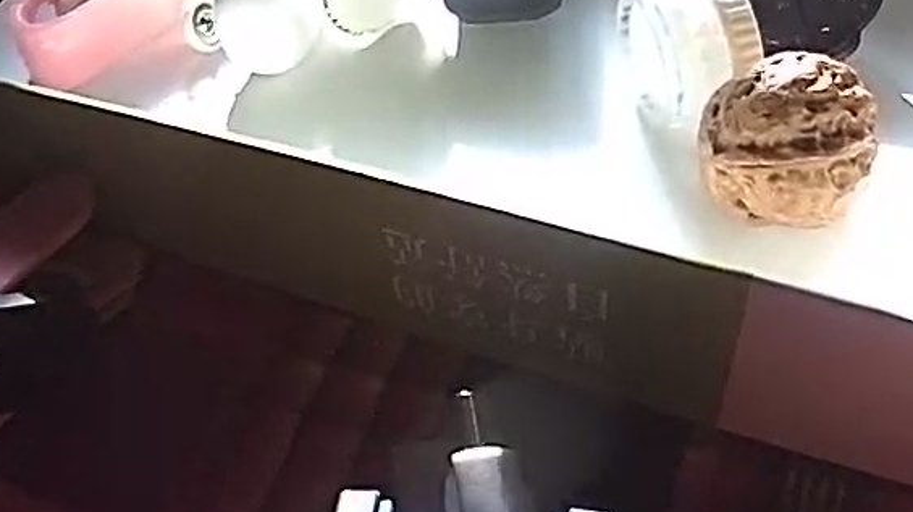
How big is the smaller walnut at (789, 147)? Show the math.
Real size ≈ 2.7 cm
Edges: (789, 52), (789, 225)
Size in pixels = 225 − 52 = 173 px
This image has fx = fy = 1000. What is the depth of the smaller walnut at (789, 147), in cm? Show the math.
Distance = focal length × real size ÷ size in pixels = 1000 × 2.7 ÷ 173 = 15.6 cm
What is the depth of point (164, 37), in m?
0.216
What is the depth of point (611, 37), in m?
0.201
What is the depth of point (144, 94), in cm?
20.4
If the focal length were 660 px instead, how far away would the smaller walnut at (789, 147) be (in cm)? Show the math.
Distance = focal length × real size ÷ size in pixels = 660 × 2.7 ÷ 173 = 10.3 cm
